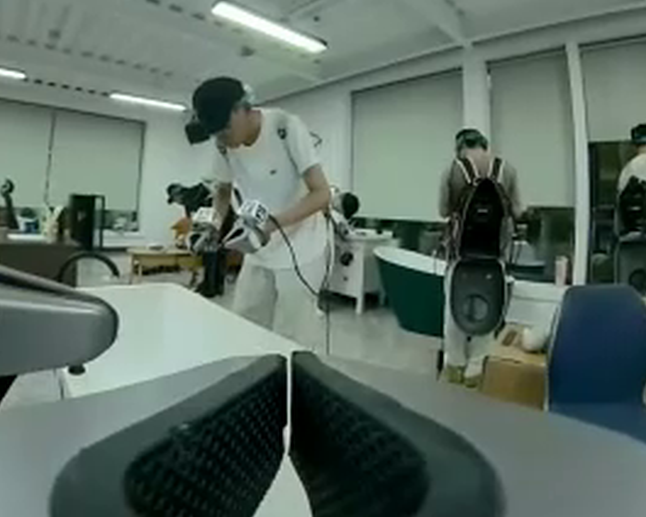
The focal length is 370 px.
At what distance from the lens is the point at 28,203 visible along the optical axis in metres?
4.66

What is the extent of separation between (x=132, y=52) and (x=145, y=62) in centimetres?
35.0

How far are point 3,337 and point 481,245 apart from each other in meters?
2.16

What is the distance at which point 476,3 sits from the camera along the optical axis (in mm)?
2645

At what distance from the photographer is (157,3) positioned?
8.754ft

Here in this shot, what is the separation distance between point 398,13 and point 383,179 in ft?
6.07

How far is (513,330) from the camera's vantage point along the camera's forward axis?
184.4 centimetres

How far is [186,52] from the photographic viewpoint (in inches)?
149.95

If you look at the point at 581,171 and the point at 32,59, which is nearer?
the point at 581,171

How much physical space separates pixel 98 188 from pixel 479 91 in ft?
17.89

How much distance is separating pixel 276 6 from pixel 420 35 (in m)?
1.53

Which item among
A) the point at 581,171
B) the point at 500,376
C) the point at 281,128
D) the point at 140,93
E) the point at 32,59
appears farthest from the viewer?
the point at 140,93

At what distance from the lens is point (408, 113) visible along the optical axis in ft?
12.76

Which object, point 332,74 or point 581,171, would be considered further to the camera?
point 332,74

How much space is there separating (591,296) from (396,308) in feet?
7.39

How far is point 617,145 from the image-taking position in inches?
100.58

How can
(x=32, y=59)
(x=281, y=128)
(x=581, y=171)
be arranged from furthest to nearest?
1. (x=32, y=59)
2. (x=581, y=171)
3. (x=281, y=128)

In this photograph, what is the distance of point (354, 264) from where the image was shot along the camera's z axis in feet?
12.57

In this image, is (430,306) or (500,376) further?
(430,306)

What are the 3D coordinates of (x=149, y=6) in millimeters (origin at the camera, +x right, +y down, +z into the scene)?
(-1575, -2243, 2619)

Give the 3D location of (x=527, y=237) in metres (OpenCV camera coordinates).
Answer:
(1.887, -0.134, 3.239)

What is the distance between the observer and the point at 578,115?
8.832 ft

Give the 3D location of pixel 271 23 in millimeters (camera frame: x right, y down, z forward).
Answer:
(-396, -1883, 2561)
